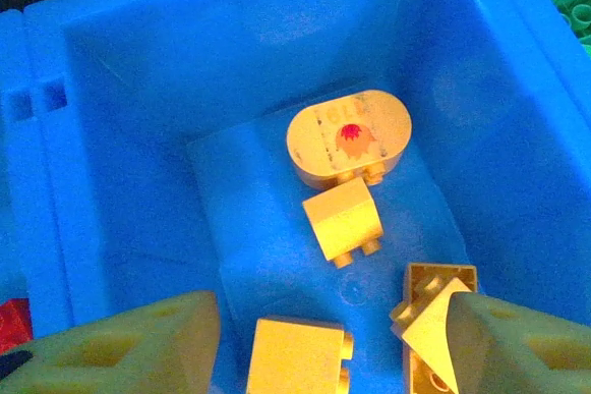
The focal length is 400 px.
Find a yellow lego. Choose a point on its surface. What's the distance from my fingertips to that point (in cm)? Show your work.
Where the fingertips would meet: at (330, 313), depth ≈ 9.3 cm
Yellow lego: at (342, 214), depth ≈ 18.4 cm
Forward = object depth - fingertip depth = 18.4 - 9.3 = 9.1 cm
Right of the fingertips ≈ 0.7 cm
Down from the fingertips ≈ -1.2 cm
Straight-line distance = sqrt(forward^2 + right^2 + down^2) = sqrt(9.1^2 + 0.7^2 + (-1.2)^2) = 9.2 cm
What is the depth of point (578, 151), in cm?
10.9
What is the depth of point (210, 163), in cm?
22.5
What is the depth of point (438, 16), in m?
0.147
